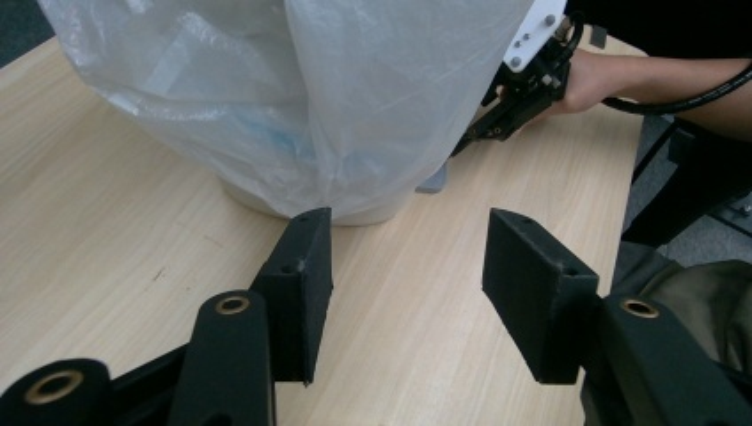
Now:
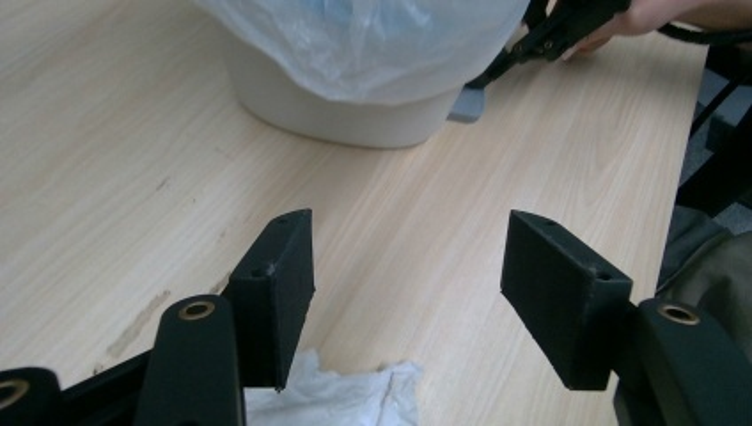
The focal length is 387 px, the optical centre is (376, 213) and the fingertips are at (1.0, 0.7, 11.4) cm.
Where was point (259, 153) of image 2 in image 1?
[245, 238]
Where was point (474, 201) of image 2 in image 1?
[441, 267]
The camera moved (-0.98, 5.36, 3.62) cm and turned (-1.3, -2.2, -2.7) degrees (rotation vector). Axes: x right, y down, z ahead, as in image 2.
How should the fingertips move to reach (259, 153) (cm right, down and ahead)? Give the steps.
Match in image 1: (245, 238)
Lens distortion: small
Without the rotation = (245, 238) rotated by (1.3, 2.2, 2.7) degrees = (261, 223)
Parallax in y = 223 - 153 = 70 px
Pixels from centre = 223 - 213 = 10 px
Depth = (focal length * move down - pixels from centre * move ahead) / parallax = (387 * 5.36 - 10 * 3.62) / 70 = (2074.32 - 36.2) / 70 = 2038.12 / 70 = 29.1 cm
Right of the camera = (x - centre x) * depth / focal length = (259 - 376) * 29.1 / 387 = -8.8 cm
Down from the camera = (y - centre y) * depth / focal length = (153 - 213) * 29.1 / 387 = -4.5 cm
Offset = (right, down, depth) - fingertips = (-8.8, -4.5, 29.1) - (1.0, 0.7, 11.4) = (-9.8, -5.2, 17.7) cm
Is that point where the fingertips would close? no
